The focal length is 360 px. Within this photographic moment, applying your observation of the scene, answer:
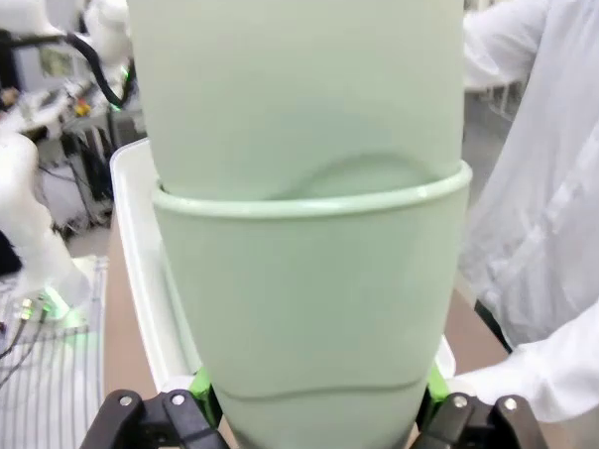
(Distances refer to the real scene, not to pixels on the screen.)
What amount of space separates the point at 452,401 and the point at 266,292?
6.8cm

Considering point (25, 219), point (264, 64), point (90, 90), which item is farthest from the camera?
point (90, 90)

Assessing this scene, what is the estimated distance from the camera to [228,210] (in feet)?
0.19

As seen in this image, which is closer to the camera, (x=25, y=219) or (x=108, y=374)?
(x=108, y=374)

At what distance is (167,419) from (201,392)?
1.4 cm

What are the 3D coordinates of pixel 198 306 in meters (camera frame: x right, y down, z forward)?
(-0.021, 0.017, 0.072)

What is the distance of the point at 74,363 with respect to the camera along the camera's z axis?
602mm

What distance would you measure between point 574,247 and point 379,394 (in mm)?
612

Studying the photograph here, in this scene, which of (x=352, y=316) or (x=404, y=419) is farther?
(x=404, y=419)

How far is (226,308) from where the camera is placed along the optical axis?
6.7 cm

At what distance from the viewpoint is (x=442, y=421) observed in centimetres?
7.9

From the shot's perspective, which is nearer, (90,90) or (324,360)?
(324,360)

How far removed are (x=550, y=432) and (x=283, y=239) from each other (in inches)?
21.81

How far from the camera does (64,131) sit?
1.81m

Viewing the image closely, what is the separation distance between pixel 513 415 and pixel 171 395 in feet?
0.32

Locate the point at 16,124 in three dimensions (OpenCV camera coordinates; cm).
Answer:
(-186.1, -68.1, 175.1)

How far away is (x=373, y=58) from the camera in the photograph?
49mm

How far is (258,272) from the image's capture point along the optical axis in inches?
2.41

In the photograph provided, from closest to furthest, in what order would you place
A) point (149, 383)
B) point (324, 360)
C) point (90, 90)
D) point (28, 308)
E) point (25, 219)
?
1. point (324, 360)
2. point (149, 383)
3. point (25, 219)
4. point (28, 308)
5. point (90, 90)

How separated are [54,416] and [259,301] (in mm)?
726

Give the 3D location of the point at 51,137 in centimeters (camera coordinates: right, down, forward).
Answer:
(-180.5, -65.3, 209.8)

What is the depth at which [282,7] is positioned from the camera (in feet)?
0.15

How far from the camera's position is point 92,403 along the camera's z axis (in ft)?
1.76
